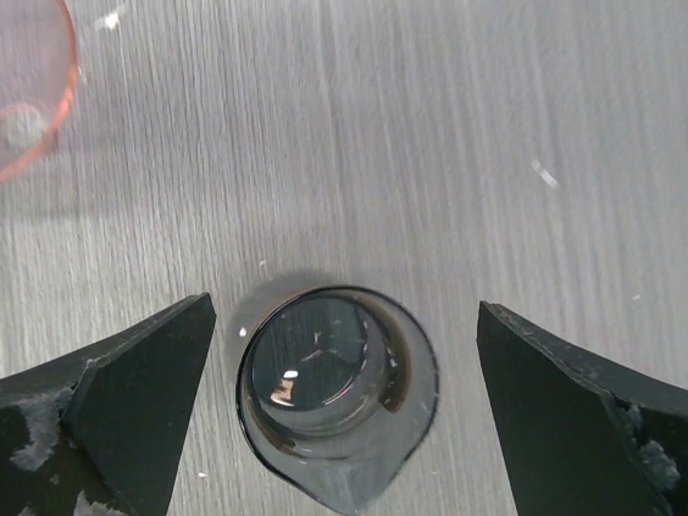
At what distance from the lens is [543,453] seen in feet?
0.325

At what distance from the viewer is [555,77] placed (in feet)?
1.092

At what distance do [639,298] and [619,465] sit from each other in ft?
1.036

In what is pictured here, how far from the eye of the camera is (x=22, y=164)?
0.852 feet

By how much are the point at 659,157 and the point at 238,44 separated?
309 millimetres

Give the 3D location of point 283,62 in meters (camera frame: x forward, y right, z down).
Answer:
(0.296, -0.038, -0.122)

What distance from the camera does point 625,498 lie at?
0.070 metres

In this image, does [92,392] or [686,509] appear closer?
[686,509]

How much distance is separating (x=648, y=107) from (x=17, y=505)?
0.416 metres

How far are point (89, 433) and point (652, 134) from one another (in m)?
0.398

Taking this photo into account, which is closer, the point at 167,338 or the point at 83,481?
the point at 83,481

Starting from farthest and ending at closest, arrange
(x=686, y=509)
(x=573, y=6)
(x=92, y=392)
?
(x=573, y=6)
(x=92, y=392)
(x=686, y=509)

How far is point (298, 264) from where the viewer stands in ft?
0.958

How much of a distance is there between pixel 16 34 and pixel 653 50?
1.396 feet

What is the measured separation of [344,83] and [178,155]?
112mm

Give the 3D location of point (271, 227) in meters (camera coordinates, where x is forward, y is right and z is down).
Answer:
(0.290, -0.044, -0.018)

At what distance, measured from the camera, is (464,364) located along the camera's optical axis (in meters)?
0.309

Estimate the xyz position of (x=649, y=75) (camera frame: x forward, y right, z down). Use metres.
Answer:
(0.348, 0.228, -0.137)

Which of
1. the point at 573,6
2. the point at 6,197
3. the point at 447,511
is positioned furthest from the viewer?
the point at 573,6

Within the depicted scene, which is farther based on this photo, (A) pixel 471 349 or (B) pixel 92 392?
(A) pixel 471 349

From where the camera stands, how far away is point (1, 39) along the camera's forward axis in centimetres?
26.6

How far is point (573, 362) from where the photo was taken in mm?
94

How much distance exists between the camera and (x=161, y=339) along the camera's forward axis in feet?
0.372
